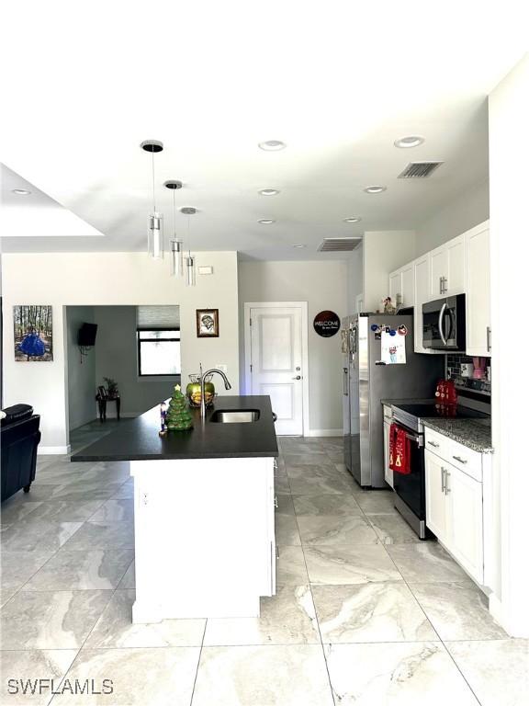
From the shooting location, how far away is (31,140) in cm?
276

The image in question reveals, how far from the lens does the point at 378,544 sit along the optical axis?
3.28 meters

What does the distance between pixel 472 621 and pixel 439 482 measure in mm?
854

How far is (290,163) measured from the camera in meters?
3.18

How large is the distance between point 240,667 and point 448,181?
135 inches

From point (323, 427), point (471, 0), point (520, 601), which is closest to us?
point (471, 0)

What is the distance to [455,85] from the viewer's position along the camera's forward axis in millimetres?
2277

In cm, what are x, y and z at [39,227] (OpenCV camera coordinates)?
(-245, -136, 516)

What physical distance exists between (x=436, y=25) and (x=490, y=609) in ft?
8.76

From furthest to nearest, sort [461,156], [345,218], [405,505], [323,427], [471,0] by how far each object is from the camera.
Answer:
[323,427] > [345,218] > [405,505] > [461,156] > [471,0]

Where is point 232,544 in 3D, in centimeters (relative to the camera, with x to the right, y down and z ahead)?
(-16, 98, 243)

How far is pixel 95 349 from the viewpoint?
30.4 ft

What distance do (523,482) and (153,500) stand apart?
177cm

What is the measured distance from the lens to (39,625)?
7.80ft

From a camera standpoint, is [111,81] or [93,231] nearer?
[111,81]

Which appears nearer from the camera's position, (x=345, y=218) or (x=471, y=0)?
(x=471, y=0)

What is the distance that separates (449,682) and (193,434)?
170cm

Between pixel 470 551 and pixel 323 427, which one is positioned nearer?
pixel 470 551

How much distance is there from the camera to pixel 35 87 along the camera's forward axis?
2.24 meters

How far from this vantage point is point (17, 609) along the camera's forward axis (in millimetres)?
2537

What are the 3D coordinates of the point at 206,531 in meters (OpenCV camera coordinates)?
(-0.30, 0.91, 2.42)

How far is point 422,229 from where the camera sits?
192 inches

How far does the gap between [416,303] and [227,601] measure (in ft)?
9.43
